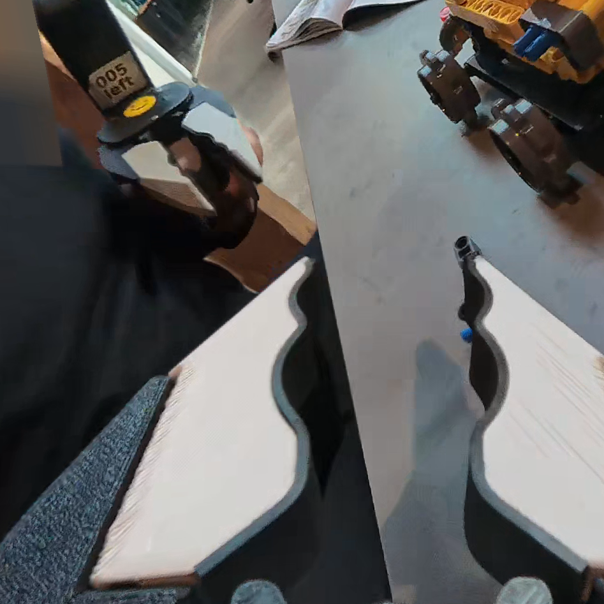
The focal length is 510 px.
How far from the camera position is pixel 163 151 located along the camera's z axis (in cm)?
36.0

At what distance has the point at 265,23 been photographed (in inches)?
176.98

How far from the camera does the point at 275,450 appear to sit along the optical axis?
0.08 meters

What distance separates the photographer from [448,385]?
0.574 ft

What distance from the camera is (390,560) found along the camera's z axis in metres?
0.16

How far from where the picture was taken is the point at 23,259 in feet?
1.07

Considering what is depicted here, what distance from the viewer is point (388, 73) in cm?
35.3

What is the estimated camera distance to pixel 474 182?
0.725 ft

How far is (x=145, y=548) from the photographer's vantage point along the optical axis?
0.224 feet
